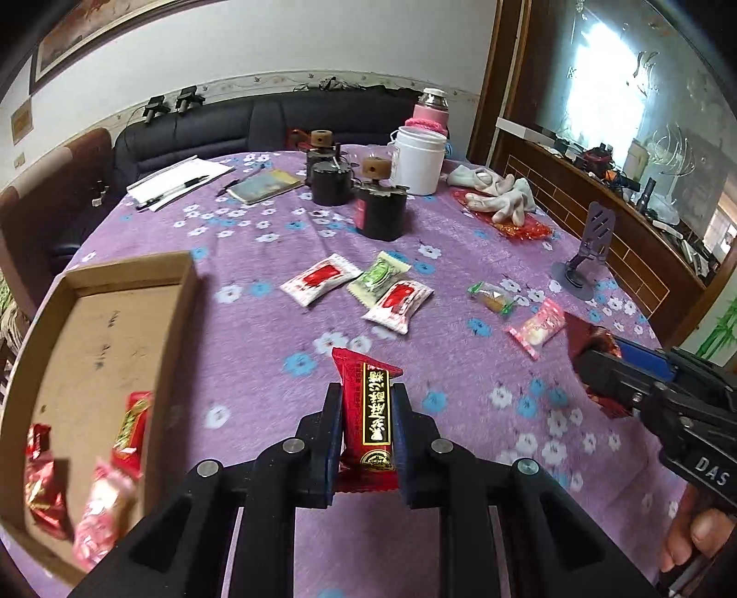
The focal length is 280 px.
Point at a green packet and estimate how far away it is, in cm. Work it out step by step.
Position in the image: (369, 287)
Edge pixels: (369, 268), (389, 287)
Apparent size = √((389 − 369)² + (287 − 268)²) = 28 px
True size ≈ 2.5 cm
Depth = focal length × true size / apparent size = 280 × 2.5 / 28 = 25.0 cm
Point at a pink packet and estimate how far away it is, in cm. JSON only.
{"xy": [548, 320], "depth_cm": 24.4}
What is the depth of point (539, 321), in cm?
24.0
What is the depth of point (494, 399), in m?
0.201
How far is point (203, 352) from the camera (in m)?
0.201
